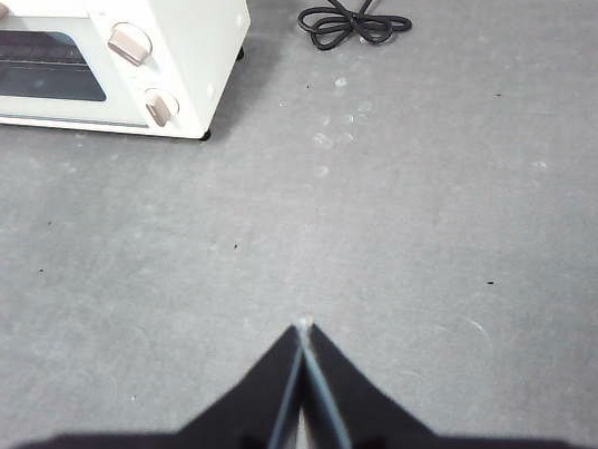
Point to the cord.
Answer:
(352, 25)

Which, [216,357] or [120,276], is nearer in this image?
[216,357]

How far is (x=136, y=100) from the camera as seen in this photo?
20.62 inches

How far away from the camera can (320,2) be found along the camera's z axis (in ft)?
2.371

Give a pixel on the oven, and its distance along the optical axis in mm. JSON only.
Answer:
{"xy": [86, 52], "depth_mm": 491}

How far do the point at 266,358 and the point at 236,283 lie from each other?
0.389 metres

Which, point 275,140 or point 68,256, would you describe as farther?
point 275,140

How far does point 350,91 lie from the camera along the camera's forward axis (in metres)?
0.618

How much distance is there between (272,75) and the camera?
65.1cm

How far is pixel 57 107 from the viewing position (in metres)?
0.582

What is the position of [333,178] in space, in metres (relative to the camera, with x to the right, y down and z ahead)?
(0.038, -0.050, 0.547)

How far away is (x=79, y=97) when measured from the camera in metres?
0.557

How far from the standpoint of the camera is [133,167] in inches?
23.24

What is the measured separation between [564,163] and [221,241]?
36.2 cm

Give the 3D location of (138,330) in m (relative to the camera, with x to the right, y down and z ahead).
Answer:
(-0.151, 0.100, 0.474)

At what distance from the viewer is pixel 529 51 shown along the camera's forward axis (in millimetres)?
615

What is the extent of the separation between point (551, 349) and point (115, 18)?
0.467 m

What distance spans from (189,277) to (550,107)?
43.4cm

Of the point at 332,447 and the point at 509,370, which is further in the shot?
the point at 509,370
